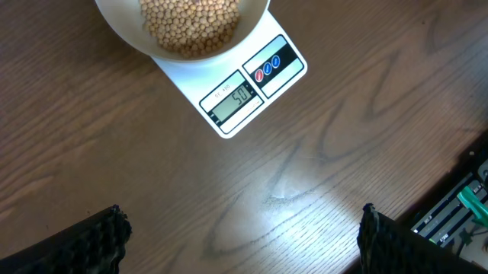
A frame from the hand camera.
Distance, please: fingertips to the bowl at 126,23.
About 9.6 in

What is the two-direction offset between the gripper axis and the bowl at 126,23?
4.8 in to the left, 2.6 in up

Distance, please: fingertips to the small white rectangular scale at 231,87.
About 9.6 in

